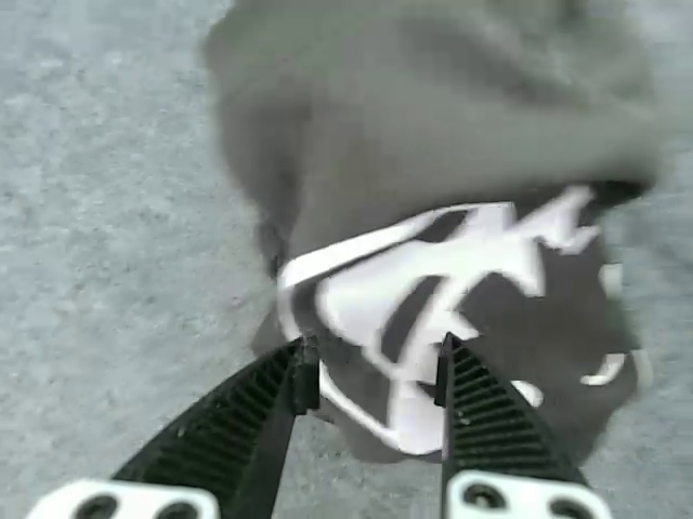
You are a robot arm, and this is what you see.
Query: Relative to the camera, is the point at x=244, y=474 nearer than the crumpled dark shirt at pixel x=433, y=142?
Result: Yep.
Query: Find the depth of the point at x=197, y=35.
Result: Approx. 159 mm.
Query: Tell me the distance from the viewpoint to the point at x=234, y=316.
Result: Approx. 184 mm.
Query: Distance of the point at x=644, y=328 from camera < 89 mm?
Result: Nope.
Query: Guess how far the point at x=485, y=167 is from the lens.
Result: Approx. 154 mm.
